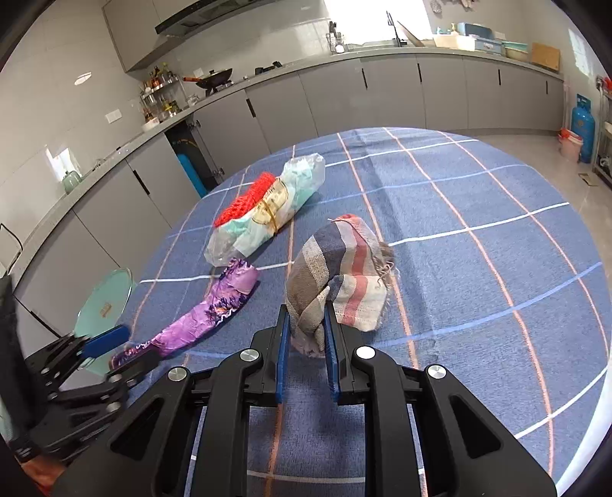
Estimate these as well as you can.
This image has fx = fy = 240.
* **the striped cloth at column 340, row 275 camera distance:** 12.1 centimeters
* **the point at column 434, row 125 z distance from camera:** 144.8 centimeters
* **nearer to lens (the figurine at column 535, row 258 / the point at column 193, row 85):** not in frame
